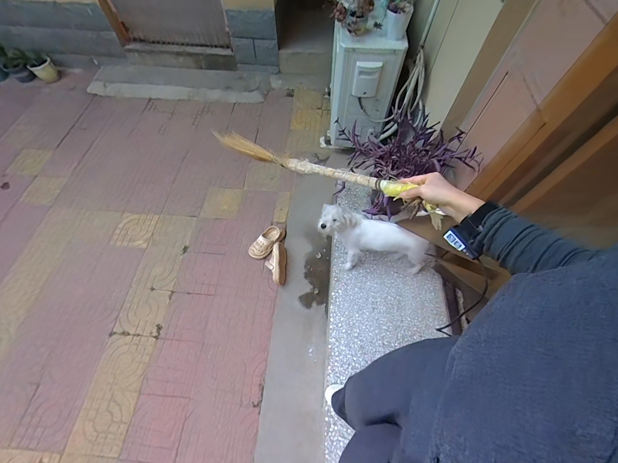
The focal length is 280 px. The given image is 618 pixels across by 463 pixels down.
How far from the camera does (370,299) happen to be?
4.323ft

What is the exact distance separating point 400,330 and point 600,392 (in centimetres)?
115.1

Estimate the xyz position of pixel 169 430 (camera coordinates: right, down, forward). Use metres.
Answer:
(-0.635, 0.904, 1.255)

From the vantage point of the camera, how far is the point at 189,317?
149.7cm

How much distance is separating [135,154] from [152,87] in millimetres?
717

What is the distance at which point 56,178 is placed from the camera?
6.302 feet

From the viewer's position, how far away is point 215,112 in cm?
224.8

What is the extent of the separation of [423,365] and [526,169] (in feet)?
2.829

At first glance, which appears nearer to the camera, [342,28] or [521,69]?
[521,69]

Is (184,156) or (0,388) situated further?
(184,156)

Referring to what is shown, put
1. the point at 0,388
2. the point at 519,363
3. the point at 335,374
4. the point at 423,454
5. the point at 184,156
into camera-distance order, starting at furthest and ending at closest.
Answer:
1. the point at 184,156
2. the point at 0,388
3. the point at 335,374
4. the point at 423,454
5. the point at 519,363

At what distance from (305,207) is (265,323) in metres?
0.675

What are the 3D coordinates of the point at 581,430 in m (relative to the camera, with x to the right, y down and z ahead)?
(0.171, 0.125, 0.173)

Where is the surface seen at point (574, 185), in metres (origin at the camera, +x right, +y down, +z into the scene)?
(0.593, -0.103, 0.615)

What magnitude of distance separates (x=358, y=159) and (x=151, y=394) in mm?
1514

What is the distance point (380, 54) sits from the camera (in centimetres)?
130.6

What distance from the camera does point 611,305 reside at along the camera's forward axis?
185mm

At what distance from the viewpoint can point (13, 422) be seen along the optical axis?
1.262 meters

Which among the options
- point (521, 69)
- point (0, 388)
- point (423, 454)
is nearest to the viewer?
point (423, 454)

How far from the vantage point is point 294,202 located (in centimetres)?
159.1

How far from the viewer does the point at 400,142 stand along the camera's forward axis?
4.268 feet

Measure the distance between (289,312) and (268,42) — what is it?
2.074 metres

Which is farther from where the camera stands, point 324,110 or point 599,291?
point 324,110
